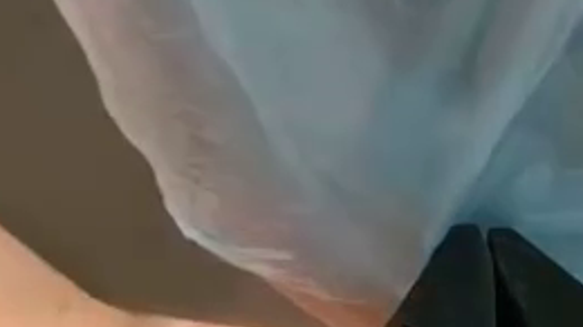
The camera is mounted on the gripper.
point <442, 195> distance to camera (centimetres): 10.4
depth of point <550, 164> (centimetres): 10.1
point <162, 115> camera range (centimetres): 11.6
